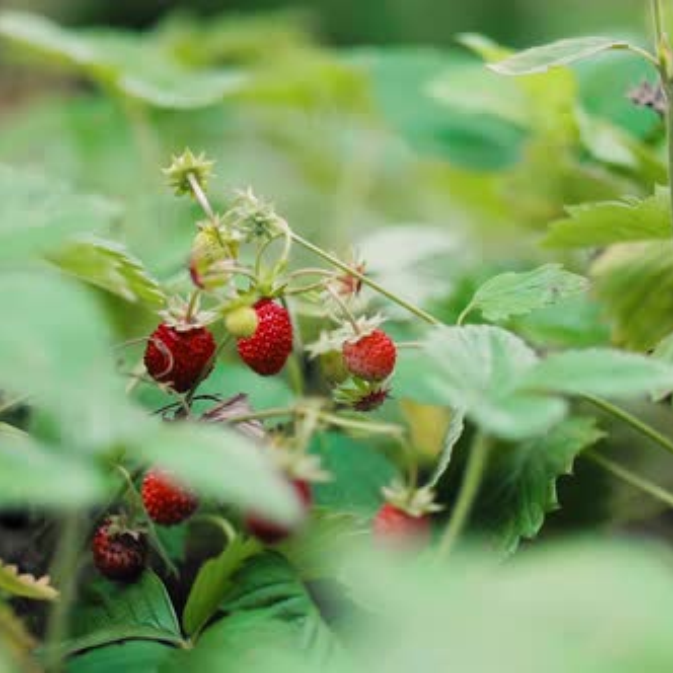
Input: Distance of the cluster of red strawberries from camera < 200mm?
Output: No.
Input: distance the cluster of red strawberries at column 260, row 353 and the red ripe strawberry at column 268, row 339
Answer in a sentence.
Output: It comes to 3mm.
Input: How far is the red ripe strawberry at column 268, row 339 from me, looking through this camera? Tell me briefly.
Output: 331mm, roughly.
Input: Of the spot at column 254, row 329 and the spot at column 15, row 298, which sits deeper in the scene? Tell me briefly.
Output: Probably the spot at column 254, row 329.
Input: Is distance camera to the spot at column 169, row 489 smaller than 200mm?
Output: No.
